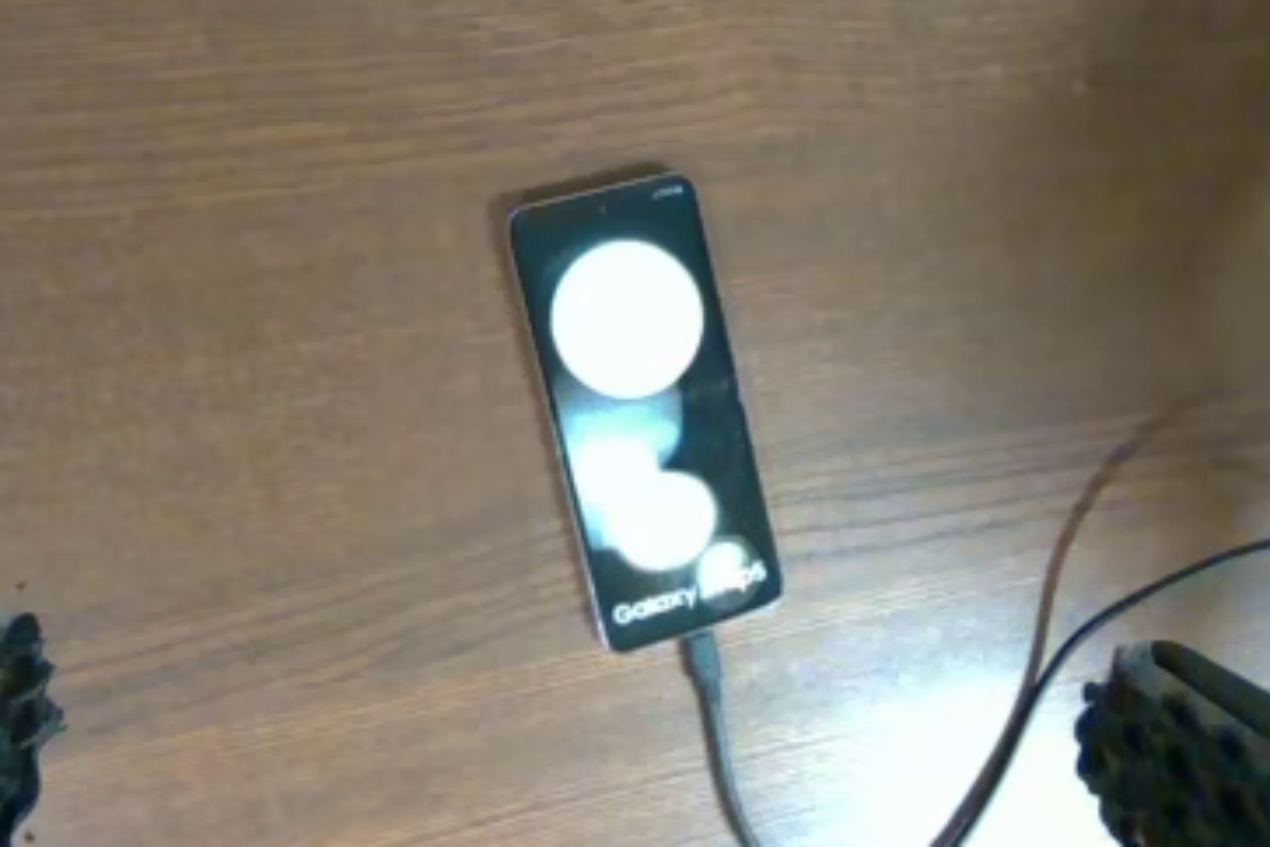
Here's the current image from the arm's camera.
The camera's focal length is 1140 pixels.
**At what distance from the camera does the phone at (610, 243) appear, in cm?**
Depth: 40.8 cm.

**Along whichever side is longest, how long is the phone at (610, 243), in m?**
Maybe 0.163 m.

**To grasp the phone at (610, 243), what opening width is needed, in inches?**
Maybe 2.7 in.

